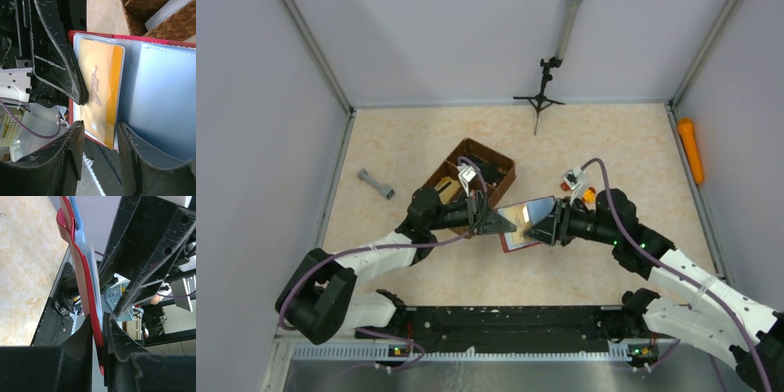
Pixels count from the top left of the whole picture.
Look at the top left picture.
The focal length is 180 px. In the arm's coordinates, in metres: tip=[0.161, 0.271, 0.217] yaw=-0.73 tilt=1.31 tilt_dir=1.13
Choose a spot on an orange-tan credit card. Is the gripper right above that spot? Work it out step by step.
Orange-tan credit card: at (101, 87)
Going straight down, the gripper lands at: (101, 123)
Gap right in the picture ≈ 0.012 m
Gap up in the picture ≈ 0.026 m
Picture right, in the arm's axes = (cos(yaw), sin(yaw)) = (cos(-0.73), sin(-0.73)) = (0.745, -0.667)
Picture up, in the arm's axes = (-sin(yaw), cos(yaw)) = (0.667, 0.745)
Move = gap right * picture right + gap up * picture up = 0.012 * (0.745, -0.667) + 0.026 * (0.667, 0.745) = (0.026, 0.011) m
New position = tip + move = (0.161, 0.271) + (0.026, 0.011) = (0.187, 0.282) m
Length of the move = sqrt(0.026^2 + 0.011^2) = 0.028 m
Lined up (within 0.02 m)? 0.028 >= 0.02, so no
